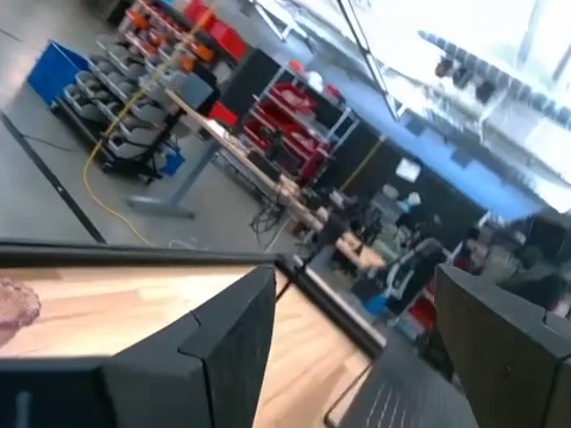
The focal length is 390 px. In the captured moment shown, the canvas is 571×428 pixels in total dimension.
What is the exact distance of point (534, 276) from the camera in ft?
1.333

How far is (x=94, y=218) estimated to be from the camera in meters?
2.337

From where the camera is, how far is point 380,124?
4521 millimetres

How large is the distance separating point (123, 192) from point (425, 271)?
2703 mm

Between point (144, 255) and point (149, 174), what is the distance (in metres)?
2.994

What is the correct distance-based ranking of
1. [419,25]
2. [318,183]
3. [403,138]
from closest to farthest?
[419,25], [403,138], [318,183]

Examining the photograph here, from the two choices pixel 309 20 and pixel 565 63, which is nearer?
pixel 565 63

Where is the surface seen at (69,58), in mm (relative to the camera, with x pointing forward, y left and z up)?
(3305, 1745, 1263)

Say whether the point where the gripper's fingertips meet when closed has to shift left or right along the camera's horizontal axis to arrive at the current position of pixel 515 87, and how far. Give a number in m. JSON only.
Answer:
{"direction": "right", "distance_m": 2.139}

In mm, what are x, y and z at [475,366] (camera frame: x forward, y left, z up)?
(79, -41, -33)

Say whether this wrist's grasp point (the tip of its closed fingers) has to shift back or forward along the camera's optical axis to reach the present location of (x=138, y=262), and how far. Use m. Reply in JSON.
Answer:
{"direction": "forward", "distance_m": 0.390}

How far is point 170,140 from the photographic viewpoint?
10.957 ft

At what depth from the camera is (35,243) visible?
0.386m

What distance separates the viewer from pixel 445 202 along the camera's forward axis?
4139mm

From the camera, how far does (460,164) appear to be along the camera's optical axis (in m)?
4.132

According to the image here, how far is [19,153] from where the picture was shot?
239.9 centimetres

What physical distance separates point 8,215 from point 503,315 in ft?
7.285

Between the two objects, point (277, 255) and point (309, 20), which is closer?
point (277, 255)

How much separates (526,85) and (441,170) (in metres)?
1.199

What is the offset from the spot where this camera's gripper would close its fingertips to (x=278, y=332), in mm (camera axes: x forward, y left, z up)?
(485, 30, -161)

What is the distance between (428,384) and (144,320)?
302mm

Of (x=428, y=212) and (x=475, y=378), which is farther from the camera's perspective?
(x=428, y=212)

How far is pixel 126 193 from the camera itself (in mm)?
2937

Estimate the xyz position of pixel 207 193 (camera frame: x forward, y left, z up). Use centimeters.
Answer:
(418.5, 81.3, 21.9)

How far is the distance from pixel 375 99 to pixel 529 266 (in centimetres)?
446.1

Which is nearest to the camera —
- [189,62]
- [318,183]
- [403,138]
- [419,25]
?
[189,62]

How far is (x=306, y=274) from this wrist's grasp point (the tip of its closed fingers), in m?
0.792
